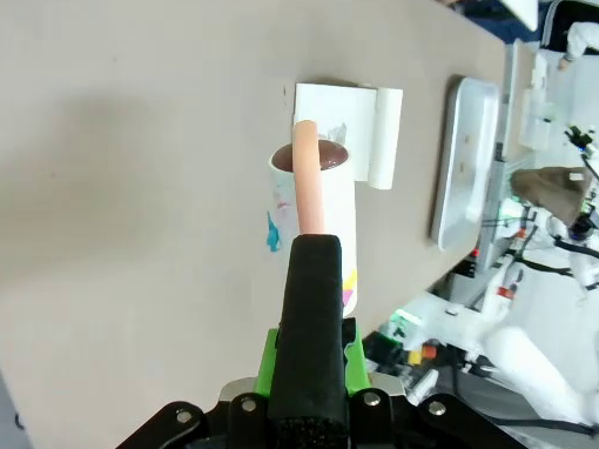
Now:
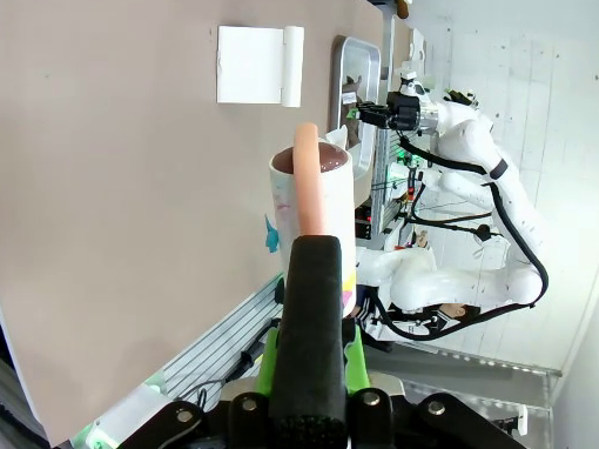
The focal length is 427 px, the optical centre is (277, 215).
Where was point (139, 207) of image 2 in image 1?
[182, 302]
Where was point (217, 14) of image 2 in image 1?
[297, 69]
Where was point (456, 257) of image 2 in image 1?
[559, 304]
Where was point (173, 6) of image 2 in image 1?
[233, 64]
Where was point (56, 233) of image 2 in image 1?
[78, 336]
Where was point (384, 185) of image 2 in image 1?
[495, 222]
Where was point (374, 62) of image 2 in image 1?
[491, 102]
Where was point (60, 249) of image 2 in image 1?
[83, 351]
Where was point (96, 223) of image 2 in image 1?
[128, 323]
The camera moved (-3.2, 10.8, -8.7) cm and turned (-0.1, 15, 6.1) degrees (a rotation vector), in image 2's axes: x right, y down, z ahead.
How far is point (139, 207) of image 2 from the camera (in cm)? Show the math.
In image 1: (182, 302)
Lens distortion: small
Corrected for the turn = (182, 302) rotated by (0.1, -15, -6.1) degrees = (66, 327)
Disparity in y = 327 − 207 = 120 px
Pixels from centre = 327 − 215 = 112 px
Depth = (focal length × move down − pixels from centre × move ahead) ÷ disparity = (427 × 10.8 − 112 × (-8.7)) ÷ 120 = (4611.6 − (-974.4)) ÷ 120 = 5586 ÷ 120 = 46.5 cm
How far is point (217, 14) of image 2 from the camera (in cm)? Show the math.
In image 1: (297, 69)
Lens distortion: too large to triangulate
Estimated depth ≈ 51.3 cm
